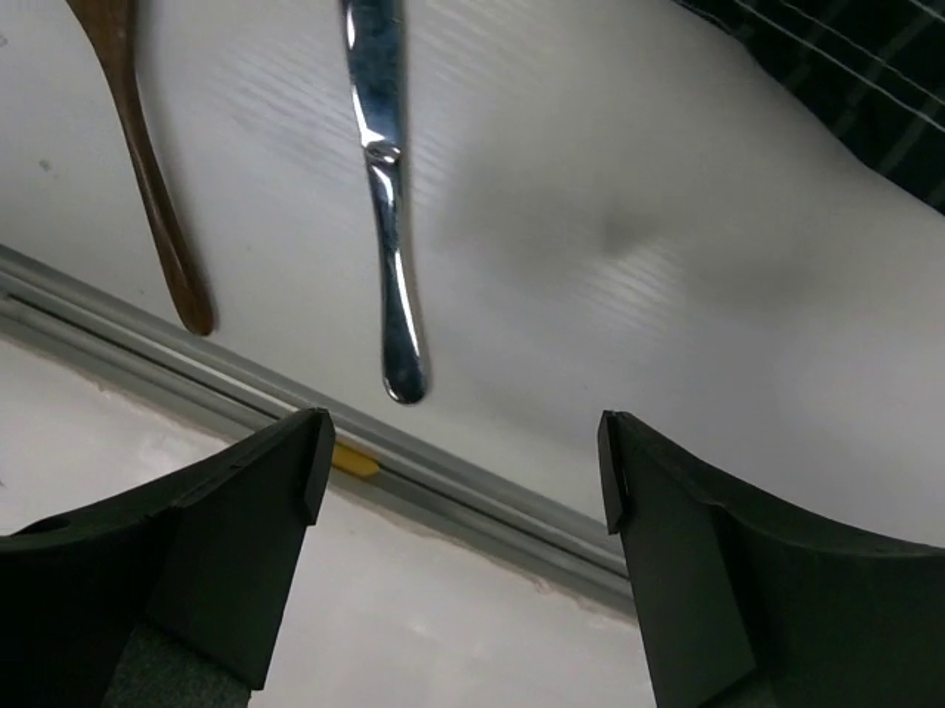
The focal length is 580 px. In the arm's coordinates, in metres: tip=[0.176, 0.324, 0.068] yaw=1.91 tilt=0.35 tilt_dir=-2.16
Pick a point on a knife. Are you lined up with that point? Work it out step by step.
Knife: at (387, 221)
Where the gripper would land: (506, 310)
Offset right in the picture ≈ -0.038 m
Offset up in the picture ≈ 0.029 m
Picture right, in the arm's axes = (cos(yaw), sin(yaw)) = (cos(1.91), sin(1.91)) = (-0.333, 0.943)
Picture up, in the arm's axes = (-sin(yaw), cos(yaw)) = (-0.943, -0.333)
Move = offset right × picture right + offset up × picture up = -0.038 × (-0.333, 0.943) + 0.029 × (-0.943, -0.333) = (-0.015, -0.045) m
Goal = tip + move = (0.176, 0.324) + (-0.015, -0.045) = (0.161, 0.279) m
Length of the move = √((-0.015)² + (-0.045)²) = 0.047 m
Lined up (within 0.02 m)? 0.047 ≥ 0.02, so no
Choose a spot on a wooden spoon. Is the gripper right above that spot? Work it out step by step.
Wooden spoon: at (141, 164)
Where the gripper would land: (506, 310)
Offset right in the picture ≈ -0.116 m
Offset up in the picture ≈ 0.046 m
Picture right, in the arm's axes = (cos(yaw), sin(yaw)) = (cos(1.91), sin(1.91)) = (-0.333, 0.943)
Picture up, in the arm's axes = (-sin(yaw), cos(yaw)) = (-0.943, -0.333)
Move = offset right × picture right + offset up × picture up = -0.116 × (-0.333, 0.943) + 0.046 × (-0.943, -0.333) = (-0.005, -0.125) m
Goal = tip + move = (0.176, 0.324) + (-0.005, -0.125) = (0.171, 0.199) m
Length of the move = √((-0.005)² + (-0.125)²) = 0.125 m
Lined up (within 0.02 m)? 0.125 ≥ 0.02, so no
